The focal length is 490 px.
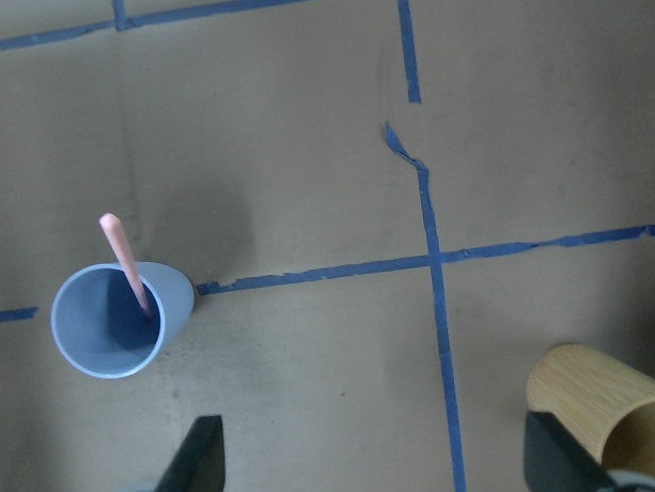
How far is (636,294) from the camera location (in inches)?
16.27

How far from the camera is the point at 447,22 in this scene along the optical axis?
409mm

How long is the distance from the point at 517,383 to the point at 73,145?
0.44 meters

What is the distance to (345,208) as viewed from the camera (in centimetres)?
42.6

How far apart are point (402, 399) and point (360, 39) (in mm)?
312

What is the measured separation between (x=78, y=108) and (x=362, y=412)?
1.199ft

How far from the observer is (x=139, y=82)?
0.43 meters

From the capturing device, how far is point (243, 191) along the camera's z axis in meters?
0.43

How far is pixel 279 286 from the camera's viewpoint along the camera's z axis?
1.425 feet

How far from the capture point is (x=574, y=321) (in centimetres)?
41.9

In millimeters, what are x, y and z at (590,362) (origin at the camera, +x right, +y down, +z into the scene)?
(199, 88, 369)

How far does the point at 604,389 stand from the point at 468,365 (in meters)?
0.12

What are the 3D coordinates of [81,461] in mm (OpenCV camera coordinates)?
(-226, 198, 458)

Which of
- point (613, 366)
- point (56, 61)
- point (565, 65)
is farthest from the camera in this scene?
point (56, 61)

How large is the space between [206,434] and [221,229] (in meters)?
0.32

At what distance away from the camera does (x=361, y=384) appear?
0.43 metres

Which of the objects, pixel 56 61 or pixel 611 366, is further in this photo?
pixel 56 61

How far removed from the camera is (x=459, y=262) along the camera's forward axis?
0.42 meters

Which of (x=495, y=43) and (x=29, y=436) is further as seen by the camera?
(x=29, y=436)

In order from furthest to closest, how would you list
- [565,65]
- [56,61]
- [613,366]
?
[56,61] → [565,65] → [613,366]

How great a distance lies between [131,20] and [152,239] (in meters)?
0.19

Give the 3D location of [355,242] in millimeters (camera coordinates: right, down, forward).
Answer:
(24, -3, 427)

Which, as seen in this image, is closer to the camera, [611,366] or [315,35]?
[611,366]
